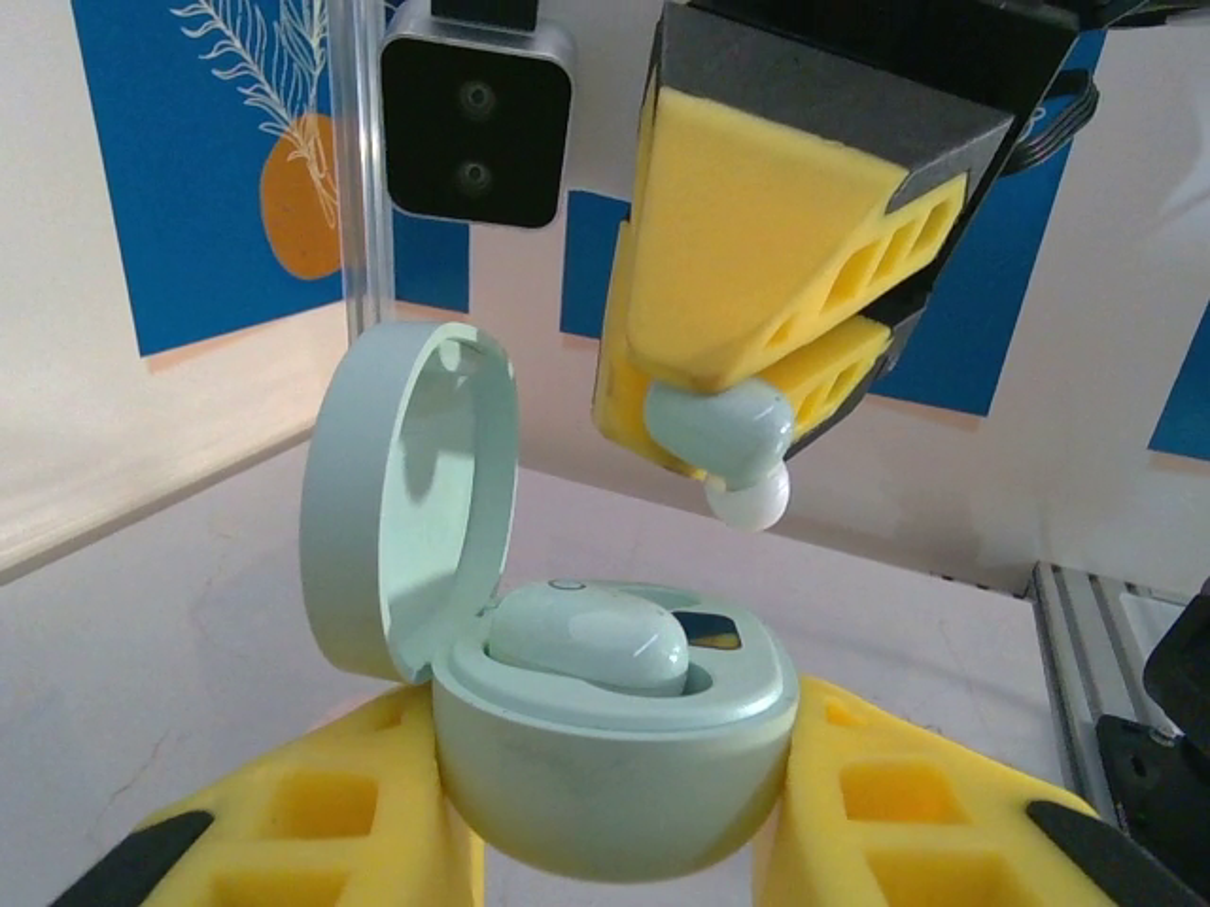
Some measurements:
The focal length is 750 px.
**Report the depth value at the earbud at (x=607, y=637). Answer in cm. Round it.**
7 centimetres or so.

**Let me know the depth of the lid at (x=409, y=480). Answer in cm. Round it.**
Approximately 9 centimetres.

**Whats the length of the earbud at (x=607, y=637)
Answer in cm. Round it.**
I'd say 2 centimetres.

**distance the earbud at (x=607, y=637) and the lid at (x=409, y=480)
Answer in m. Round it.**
About 0.03 metres, straight-line.

